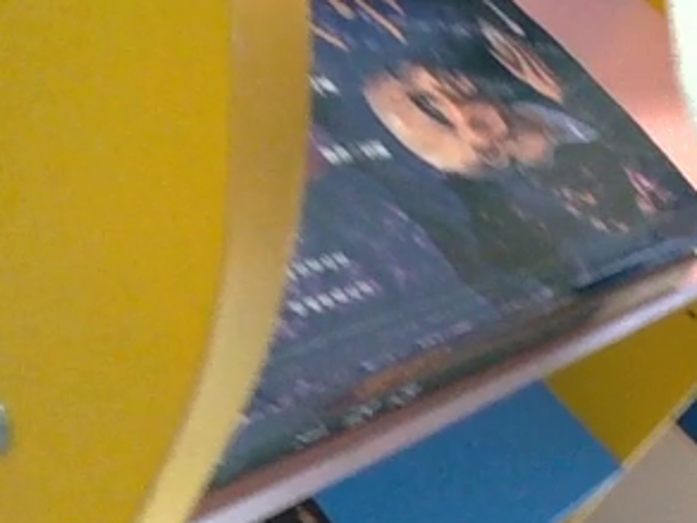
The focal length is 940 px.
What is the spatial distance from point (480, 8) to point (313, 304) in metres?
0.175

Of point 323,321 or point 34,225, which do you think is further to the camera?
point 323,321

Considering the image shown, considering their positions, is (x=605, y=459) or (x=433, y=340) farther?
(x=605, y=459)

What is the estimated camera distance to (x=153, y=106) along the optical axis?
12.7 centimetres

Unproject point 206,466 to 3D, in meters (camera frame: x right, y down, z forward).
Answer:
(-0.022, 0.032, 0.150)

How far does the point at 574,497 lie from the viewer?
1.991 ft

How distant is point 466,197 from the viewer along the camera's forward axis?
230 millimetres

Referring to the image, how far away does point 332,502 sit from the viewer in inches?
20.32

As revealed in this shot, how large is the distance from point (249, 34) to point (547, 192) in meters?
0.153

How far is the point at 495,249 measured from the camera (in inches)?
8.70

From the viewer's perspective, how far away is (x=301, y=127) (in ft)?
0.400

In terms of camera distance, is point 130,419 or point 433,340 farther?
point 433,340

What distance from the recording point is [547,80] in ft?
0.999

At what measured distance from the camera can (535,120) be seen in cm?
28.0

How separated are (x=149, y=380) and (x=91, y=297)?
15mm

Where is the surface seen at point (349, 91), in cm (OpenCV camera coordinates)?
(0.1, -4.1, 23.7)

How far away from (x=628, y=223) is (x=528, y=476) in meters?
0.374

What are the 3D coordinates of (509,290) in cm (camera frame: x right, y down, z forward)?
(3.7, 0.6, 21.2)

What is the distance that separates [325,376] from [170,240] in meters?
0.046

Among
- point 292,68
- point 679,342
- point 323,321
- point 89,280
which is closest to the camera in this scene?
point 292,68

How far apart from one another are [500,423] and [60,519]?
0.495 m

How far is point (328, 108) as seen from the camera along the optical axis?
0.741 ft

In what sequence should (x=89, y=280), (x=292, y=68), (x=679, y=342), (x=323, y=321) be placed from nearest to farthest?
(x=292, y=68)
(x=89, y=280)
(x=323, y=321)
(x=679, y=342)
